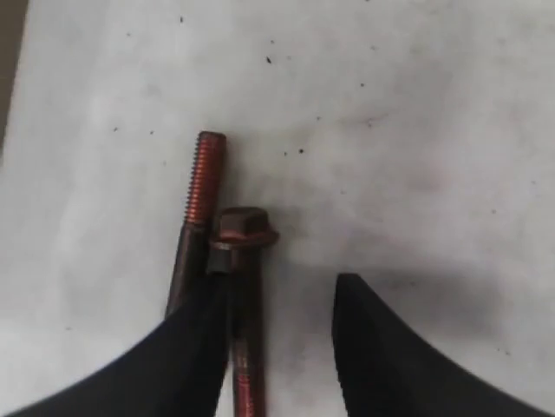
range to the cloth near (416, 131): 12 cm.
distance camera to the point at (233, 352): 13 cm.
viewer distance to the point at (160, 163): 14 cm.
the point at (465, 177) distance from the cloth near (416, 131): 2 cm.
deeper object, the point at (65, 326) vs the point at (462, 268): The point at (65, 326).
the point at (72, 399) distance to camera: 6 cm.
the point at (465, 177) depth: 12 cm.
camera depth of the point at (321, 293): 13 cm.
